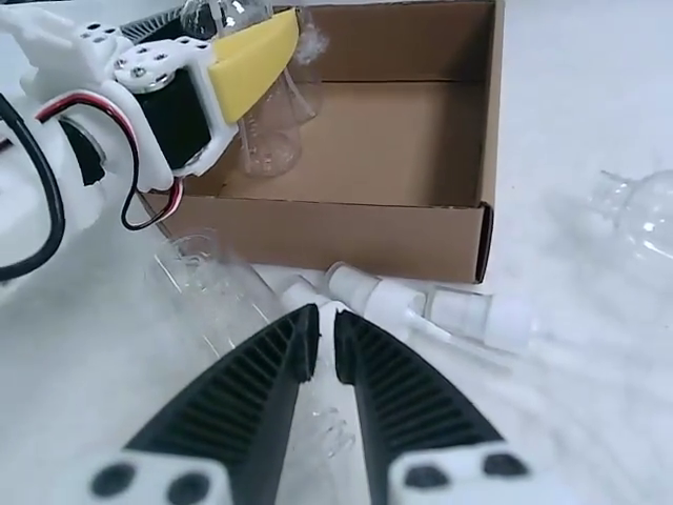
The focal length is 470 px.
[request] Say the depth of the point at [342, 58]. Use m. Reply in plain English.
[reply] Maybe 0.369m.
[request] Estimate the real-world distance between the point at [497, 287] and the point at [502, 189]. Use m. Reply in plain English.
[reply] Approximately 0.074m.
[request] The point at [300, 484] — depth, in m? Reply in plain English.
[reply] That's 0.207m.
